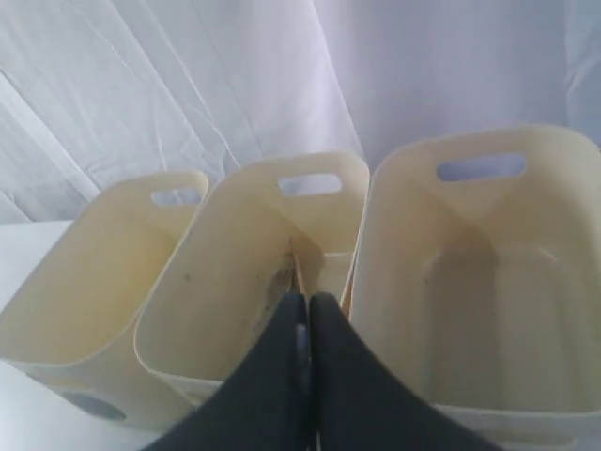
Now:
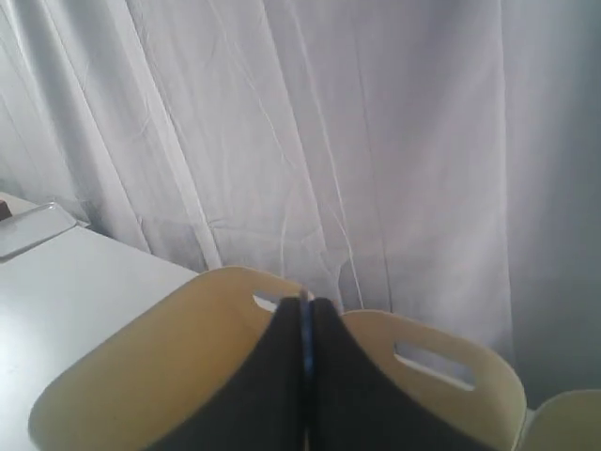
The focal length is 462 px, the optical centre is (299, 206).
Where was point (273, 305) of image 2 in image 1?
[172, 200]
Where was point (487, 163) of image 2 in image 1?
[305, 18]
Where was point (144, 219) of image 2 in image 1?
[15, 193]
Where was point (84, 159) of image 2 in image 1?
out of view
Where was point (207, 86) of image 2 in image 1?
[30, 27]
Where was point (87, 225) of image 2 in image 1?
out of view
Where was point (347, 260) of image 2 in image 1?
[226, 152]
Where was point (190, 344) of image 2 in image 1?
[109, 259]
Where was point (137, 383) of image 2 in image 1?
[74, 302]
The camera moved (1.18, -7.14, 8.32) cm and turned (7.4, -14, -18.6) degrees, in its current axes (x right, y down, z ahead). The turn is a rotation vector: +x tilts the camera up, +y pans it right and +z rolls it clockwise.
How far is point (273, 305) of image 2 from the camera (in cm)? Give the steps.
Same point in image 1: (172, 200)
Lens distortion: small
With the camera's turn undone = (172, 200) rotated by (-7.4, 14, 18.6) degrees = (285, 237)
Parallax in y = 237 - 305 = -68 px
Pixels from centre = 237 - 206 = 31 px
Depth = (focal length · move down - pixels from centre · move ahead) / parallax = (462 · (-7.14) - 31 · 8.32) / (-68) = (-3298.68 - 257.92) / (-68) = -3556.6 / (-68) = 52.3 cm
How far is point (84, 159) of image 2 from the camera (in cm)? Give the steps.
Same point in image 1: out of view, so can't triangulate
Depth by eye ≈ 109.4 cm
